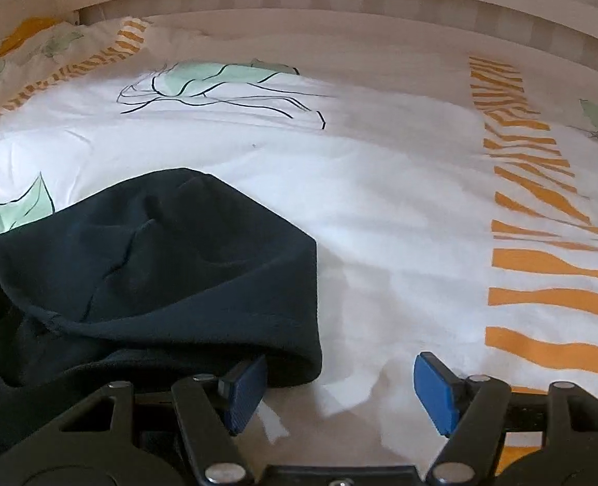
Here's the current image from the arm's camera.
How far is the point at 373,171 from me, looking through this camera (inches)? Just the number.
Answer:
10.8
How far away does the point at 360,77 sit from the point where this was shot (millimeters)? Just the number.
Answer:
506
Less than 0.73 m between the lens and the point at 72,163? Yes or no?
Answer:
yes
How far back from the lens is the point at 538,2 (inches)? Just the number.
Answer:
21.6
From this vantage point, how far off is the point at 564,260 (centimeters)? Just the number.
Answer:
19.8
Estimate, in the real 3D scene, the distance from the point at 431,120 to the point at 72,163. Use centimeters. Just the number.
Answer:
37.4
